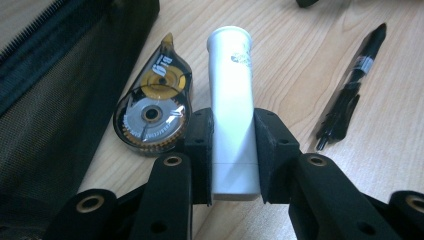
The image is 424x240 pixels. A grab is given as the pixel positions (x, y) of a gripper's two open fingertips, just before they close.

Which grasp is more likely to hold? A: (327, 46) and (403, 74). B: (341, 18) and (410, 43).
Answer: A

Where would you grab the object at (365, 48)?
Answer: [[332, 68], [377, 88]]

